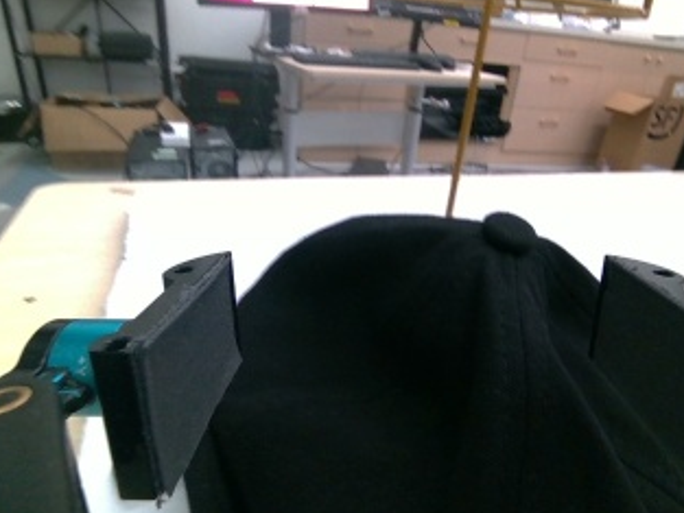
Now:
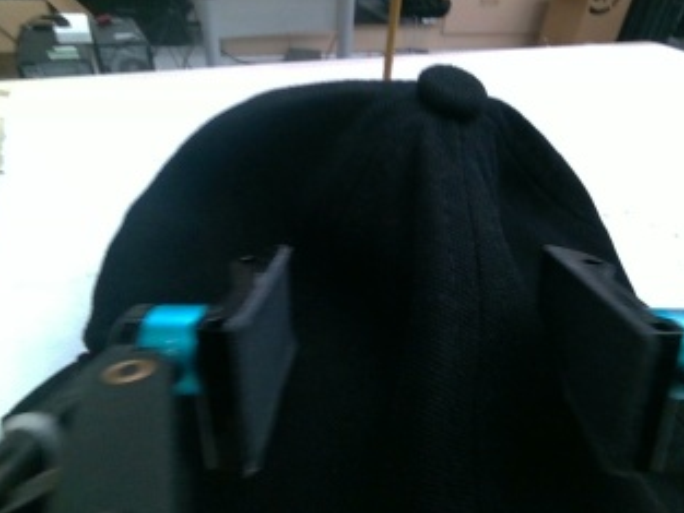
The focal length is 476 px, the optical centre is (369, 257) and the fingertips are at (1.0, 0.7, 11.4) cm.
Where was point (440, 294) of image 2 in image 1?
[495, 389]
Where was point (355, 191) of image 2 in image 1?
[423, 303]
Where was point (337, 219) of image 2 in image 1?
[407, 326]
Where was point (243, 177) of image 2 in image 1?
[331, 284]
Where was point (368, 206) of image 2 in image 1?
[434, 317]
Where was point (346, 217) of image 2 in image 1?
[415, 325]
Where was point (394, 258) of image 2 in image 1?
[454, 364]
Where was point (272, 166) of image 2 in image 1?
[355, 277]
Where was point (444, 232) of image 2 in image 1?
[500, 341]
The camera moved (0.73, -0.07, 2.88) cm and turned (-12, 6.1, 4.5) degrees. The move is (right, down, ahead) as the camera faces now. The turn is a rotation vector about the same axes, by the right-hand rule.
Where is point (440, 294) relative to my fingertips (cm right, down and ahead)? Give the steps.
Same point in image 1: (495, 389)
Lens distortion: small, but there's too little parallax to triangulate reliably
Depth by eye ≈ 11.4 cm
Right of the camera = (x - centre x) · depth / focal length = (440 - 369) · 11.4 / 476 = 1.7 cm
Down from the camera = (y - centre y) · depth / focal length = (294 - 257) · 11.4 / 476 = 0.9 cm
Offset = (right, down, depth) - fingertips = (1.7, 0.9, 11.4) - (1.0, 0.7, 11.4) = (0.7, 0.2, 0.0) cm
Between the fingers? yes
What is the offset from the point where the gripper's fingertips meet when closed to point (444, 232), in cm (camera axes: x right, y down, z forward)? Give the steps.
Same point in image 1: (500, 341)
Lens distortion: small
Without the rotation = (500, 341) rotated by (12, -6.1, -4.5) degrees = (448, 232)
Shift in x = 448 - 444 = 4 px, too small to triangulate
Depth by eye ≈ 12.2 cm
Right of the camera = (x - centre x) · depth / focal length = (444 - 369) · 12.2 / 476 = 1.9 cm
Down from the camera = (y - centre y) · depth / focal length = (232 - 257) · 12.2 / 476 = -0.6 cm
Offset = (right, down, depth) - fingertips = (1.9, -0.6, 12.2) - (1.0, 0.7, 11.4) = (0.9, -1.3, 0.8) cm
Between the fingers? maybe
